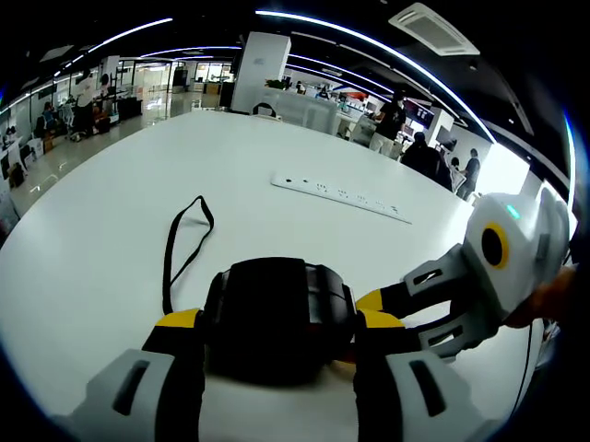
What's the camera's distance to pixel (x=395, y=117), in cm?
199.2 centimetres
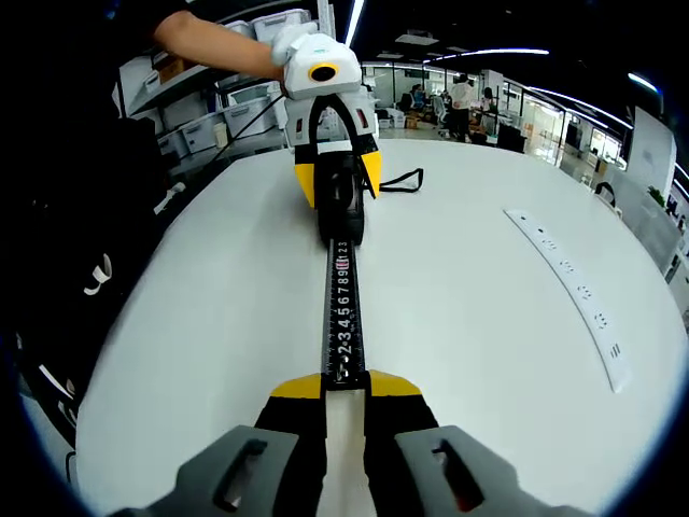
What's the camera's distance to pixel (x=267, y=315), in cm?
17.7 centimetres
